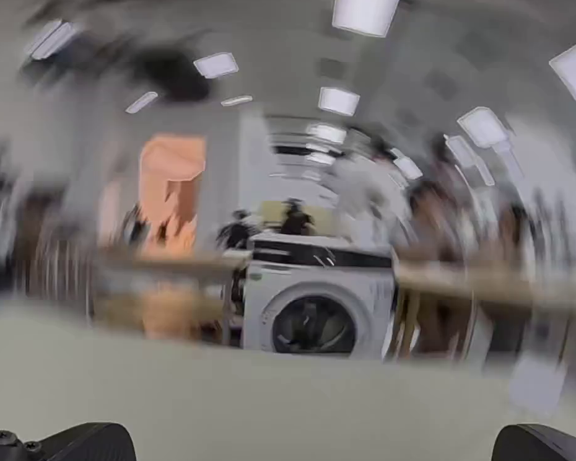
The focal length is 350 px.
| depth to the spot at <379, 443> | 488 millimetres |
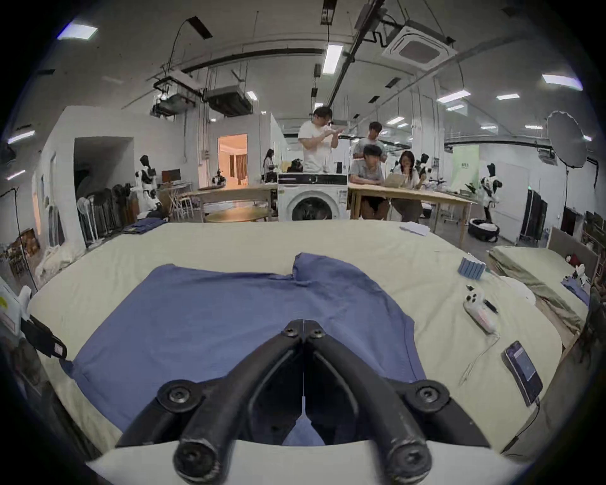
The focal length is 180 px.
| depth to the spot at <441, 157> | 4697 millimetres |
